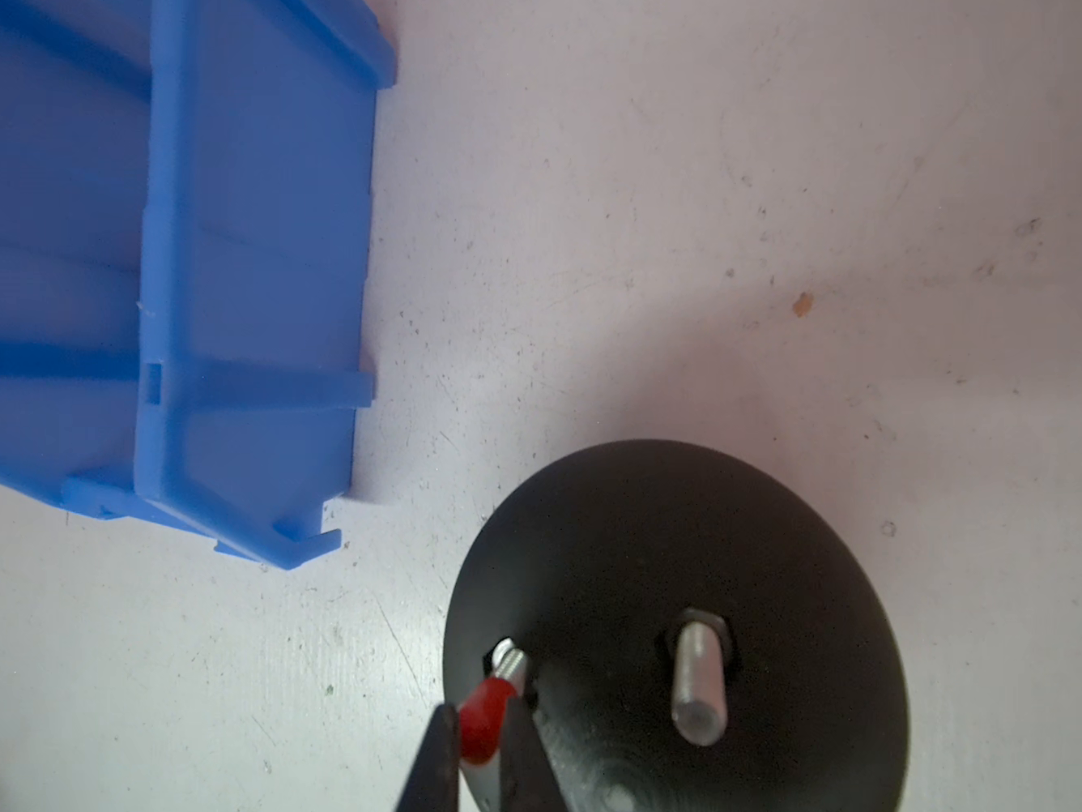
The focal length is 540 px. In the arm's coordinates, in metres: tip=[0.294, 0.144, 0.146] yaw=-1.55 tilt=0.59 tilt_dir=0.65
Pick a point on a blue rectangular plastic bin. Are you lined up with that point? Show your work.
Blue rectangular plastic bin: pixel (185, 382)
Going straight down, the gripper lands at: (524, 681)
Gap right in the image ≈ -0.113 m
Gap up in the image ≈ 0.059 m
Image right, in the arm's axes = (cos(yaw), sin(yaw)) = (cos(-1.55), sin(-1.55)) = (0.021, -1.000)
Image up, in the arm's axes = (-sin(yaw), cos(yaw)) = (1.000, 0.021)
Move = gap right · image right + gap up · image up = -0.113 · (0.021, -1.000) + 0.059 · (1.000, 0.021) = (0.057, 0.114) m
New position = tip + move = (0.294, 0.144) + (0.057, 0.114) = (0.351, 0.258) m
Distance to move = √(0.057² + 0.114²) = 0.127 m
Lined up (within 0.02 m)? 0.127 ≥ 0.02, so no
